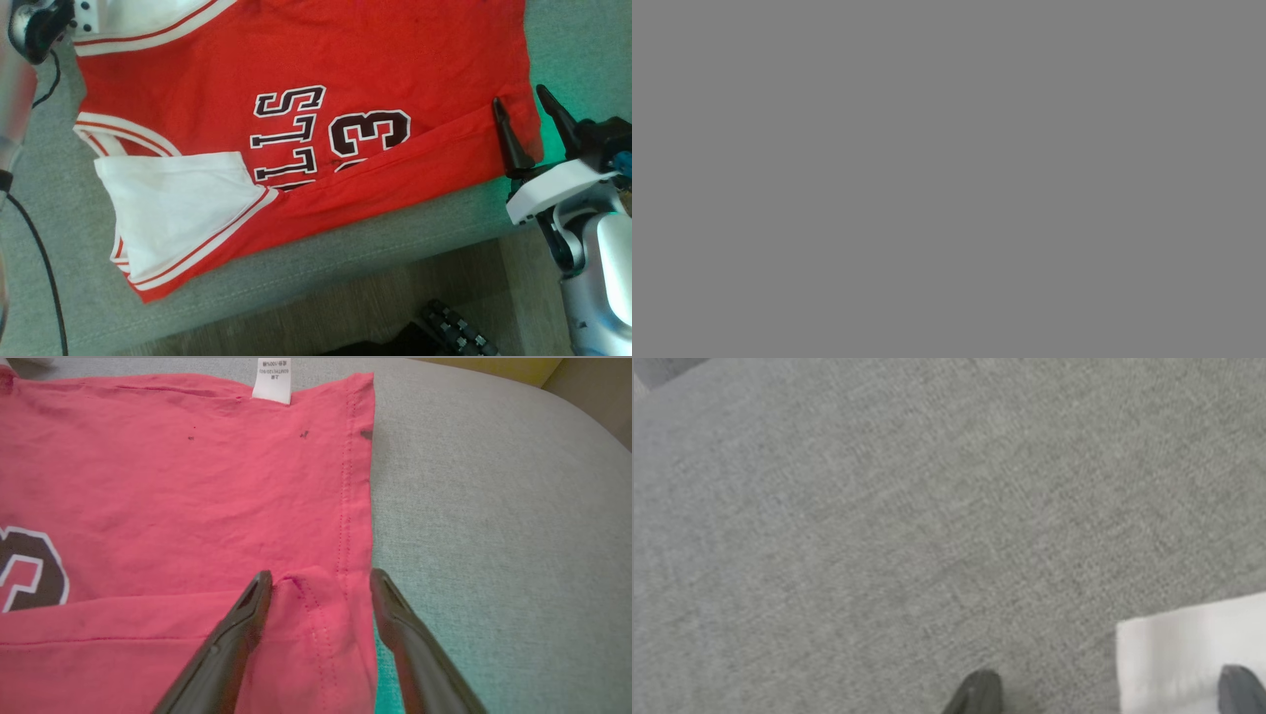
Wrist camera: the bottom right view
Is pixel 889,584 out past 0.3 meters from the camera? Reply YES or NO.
NO

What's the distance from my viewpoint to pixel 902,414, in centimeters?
14.5 centimeters

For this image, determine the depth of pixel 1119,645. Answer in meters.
0.103 meters

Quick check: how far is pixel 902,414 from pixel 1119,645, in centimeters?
7.8 centimeters

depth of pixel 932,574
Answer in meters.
0.123 meters

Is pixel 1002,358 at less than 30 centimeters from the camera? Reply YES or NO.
YES

